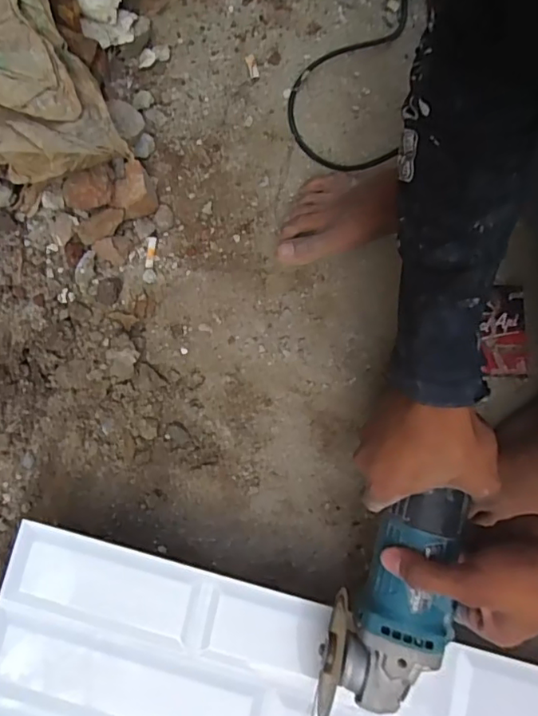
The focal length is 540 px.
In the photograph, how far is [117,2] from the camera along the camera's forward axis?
21.65 inches

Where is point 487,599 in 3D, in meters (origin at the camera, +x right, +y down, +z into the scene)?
(0.147, 0.164, 0.411)

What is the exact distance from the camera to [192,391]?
2.012ft

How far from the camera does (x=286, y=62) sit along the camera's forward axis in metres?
0.622

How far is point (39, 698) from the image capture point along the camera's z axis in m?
0.489

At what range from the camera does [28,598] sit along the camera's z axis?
0.493 meters

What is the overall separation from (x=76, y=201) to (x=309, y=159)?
271 mm

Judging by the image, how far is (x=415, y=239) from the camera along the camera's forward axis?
38.5 cm

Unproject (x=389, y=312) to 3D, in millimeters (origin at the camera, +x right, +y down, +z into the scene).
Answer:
(131, -53, 614)

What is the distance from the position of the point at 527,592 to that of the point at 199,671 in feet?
0.927

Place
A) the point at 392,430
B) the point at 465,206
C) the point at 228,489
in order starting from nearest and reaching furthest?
the point at 465,206 < the point at 392,430 < the point at 228,489

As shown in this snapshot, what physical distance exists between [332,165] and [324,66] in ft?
0.398

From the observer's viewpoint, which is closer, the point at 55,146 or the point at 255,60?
the point at 55,146

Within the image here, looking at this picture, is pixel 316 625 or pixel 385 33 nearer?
pixel 316 625

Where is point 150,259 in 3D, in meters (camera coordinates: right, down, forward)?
(-0.139, -0.117, 0.605)

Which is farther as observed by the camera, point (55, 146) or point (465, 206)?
point (55, 146)

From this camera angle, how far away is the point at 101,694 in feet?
1.631

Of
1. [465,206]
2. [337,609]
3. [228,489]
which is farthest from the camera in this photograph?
[228,489]

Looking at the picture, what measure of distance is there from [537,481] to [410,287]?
0.279 meters

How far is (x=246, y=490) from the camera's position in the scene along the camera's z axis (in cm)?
61.1

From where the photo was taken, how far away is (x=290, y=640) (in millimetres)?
517

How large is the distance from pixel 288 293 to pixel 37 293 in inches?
11.04

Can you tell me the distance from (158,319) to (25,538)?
0.262m
